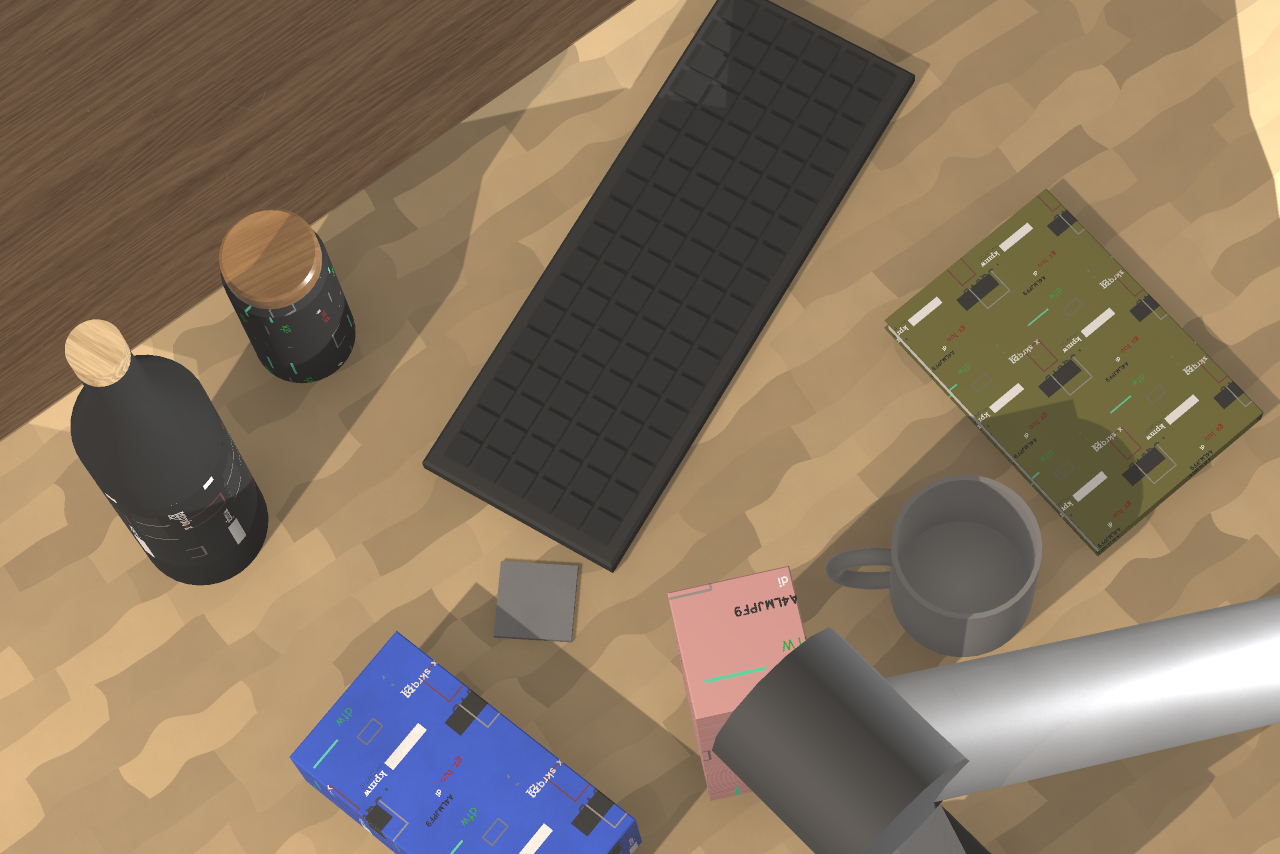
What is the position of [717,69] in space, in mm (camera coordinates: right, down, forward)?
(47, -217, 1987)

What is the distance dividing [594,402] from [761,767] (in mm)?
683

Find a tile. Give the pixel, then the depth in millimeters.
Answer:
(536,601), 1900 millimeters

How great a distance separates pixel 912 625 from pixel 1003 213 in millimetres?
270

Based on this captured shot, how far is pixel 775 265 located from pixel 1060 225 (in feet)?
0.560

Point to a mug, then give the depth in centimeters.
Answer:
(955, 565), 189.2 centimeters

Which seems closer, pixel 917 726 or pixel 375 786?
pixel 917 726

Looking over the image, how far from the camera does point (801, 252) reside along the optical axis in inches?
76.73

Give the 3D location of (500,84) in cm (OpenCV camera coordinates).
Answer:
(-11.8, -29.0, 278.1)

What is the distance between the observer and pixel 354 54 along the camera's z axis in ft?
9.180

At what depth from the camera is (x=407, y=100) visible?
9.125 ft

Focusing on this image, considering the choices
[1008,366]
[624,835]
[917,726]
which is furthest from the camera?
[1008,366]

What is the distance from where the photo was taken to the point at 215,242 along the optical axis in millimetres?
2750

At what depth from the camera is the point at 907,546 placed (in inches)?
74.66

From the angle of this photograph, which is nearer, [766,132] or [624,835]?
[624,835]

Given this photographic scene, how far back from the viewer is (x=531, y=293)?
1.951 meters

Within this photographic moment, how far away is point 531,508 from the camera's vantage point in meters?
1.907

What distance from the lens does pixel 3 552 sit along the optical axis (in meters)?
1.932

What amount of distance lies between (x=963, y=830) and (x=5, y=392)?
4.065ft
